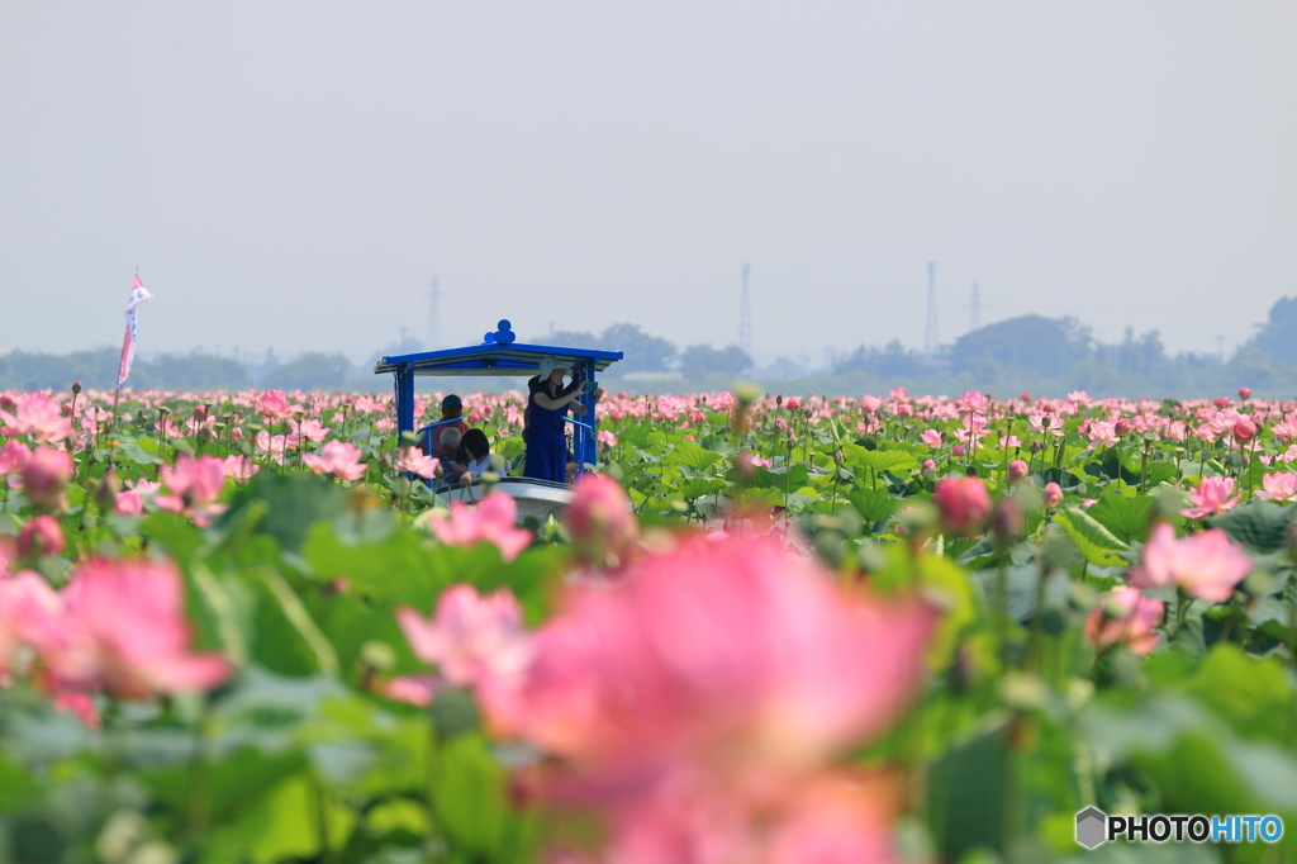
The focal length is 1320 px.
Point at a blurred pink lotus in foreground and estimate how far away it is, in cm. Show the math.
Position in the image: (124, 635)
Endpoints: (47, 616), (228, 663)
Size in the image = sqrt((228 - 47)**2 + (663 - 616)**2) = 187 px
True size ~ 20.0 cm
Depth = focal length * true size / size in the image = 1320 * 20.0 / 187 = 141.2 cm
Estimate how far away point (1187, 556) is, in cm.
200.3
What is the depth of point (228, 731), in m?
1.574
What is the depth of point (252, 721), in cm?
159.1
